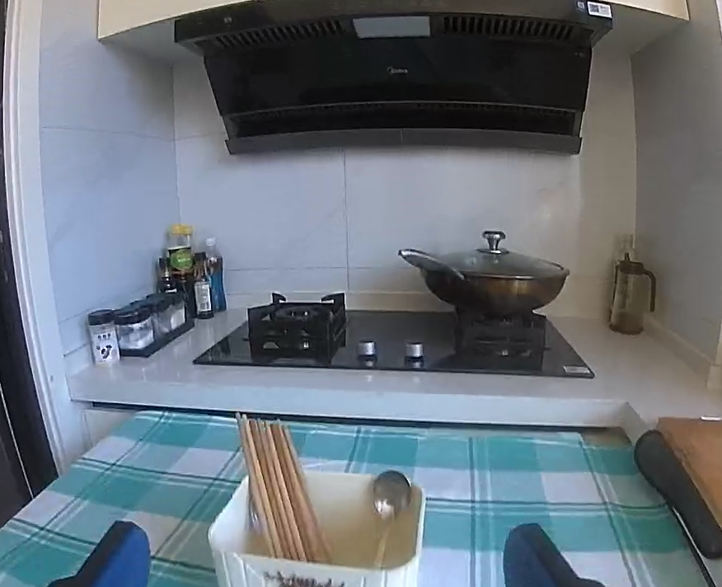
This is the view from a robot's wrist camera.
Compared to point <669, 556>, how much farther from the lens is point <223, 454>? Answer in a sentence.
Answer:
That's about 0.262 m.
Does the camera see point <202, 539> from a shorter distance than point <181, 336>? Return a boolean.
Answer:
true
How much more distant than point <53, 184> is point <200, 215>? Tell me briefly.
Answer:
Close to 0.540 m.
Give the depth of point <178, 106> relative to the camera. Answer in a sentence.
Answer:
I'd say 1.333 m.
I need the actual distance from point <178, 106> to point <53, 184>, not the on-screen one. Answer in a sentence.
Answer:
It comes to 0.590 m.
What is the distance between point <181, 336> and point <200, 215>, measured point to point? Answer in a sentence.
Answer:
The distance is about 0.413 m.
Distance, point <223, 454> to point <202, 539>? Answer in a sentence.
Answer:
It comes to 0.200 m.
